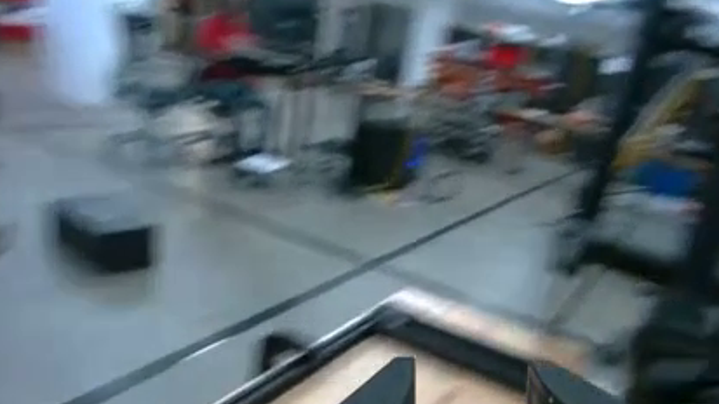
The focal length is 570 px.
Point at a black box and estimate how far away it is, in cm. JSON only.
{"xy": [105, 227], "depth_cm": 255.1}
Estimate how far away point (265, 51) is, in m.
3.909
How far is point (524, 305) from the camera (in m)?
3.133
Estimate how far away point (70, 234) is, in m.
2.623
